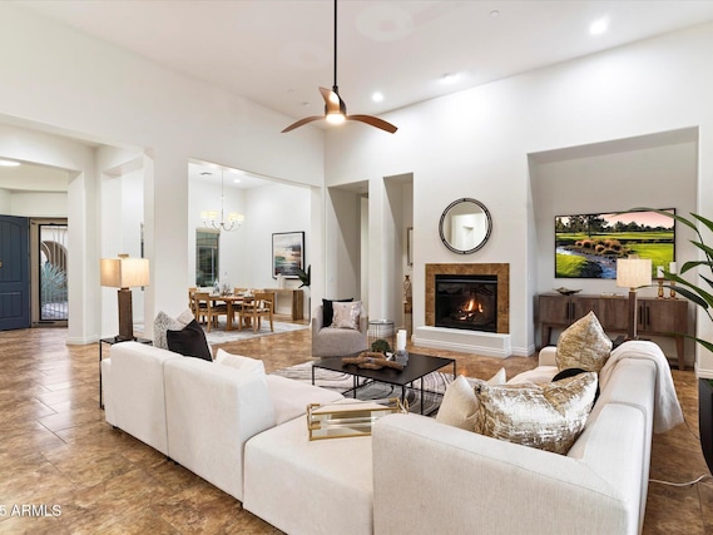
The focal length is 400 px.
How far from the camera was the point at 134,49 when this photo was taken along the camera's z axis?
15.8 feet

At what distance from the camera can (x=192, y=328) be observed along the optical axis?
2858mm

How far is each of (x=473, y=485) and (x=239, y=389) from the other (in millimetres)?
1228

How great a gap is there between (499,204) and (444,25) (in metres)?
2.44

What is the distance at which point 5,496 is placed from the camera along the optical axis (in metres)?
2.28

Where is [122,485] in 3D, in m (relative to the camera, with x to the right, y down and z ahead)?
(-1.34, 1.25, 2.37)

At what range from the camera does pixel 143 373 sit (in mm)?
2654

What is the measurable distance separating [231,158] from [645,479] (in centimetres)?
584

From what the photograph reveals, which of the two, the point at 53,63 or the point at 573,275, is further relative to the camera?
the point at 573,275

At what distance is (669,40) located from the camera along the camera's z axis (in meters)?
4.38

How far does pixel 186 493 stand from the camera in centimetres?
229

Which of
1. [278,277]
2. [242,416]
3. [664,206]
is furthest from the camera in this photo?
[278,277]

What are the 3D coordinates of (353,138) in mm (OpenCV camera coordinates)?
(-37, -2300, 7179)

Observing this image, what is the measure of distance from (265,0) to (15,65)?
2.49m

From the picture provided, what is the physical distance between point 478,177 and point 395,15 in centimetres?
254

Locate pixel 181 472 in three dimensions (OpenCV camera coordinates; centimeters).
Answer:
(-107, 126, 251)

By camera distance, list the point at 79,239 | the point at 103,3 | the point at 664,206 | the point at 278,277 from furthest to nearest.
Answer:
the point at 278,277, the point at 79,239, the point at 664,206, the point at 103,3

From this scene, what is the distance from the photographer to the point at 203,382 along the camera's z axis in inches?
85.2

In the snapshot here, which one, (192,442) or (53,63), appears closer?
(192,442)

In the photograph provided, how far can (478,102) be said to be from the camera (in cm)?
577

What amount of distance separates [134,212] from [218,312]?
3.06 meters

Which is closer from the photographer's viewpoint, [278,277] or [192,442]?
[192,442]

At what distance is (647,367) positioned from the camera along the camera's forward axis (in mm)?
1965
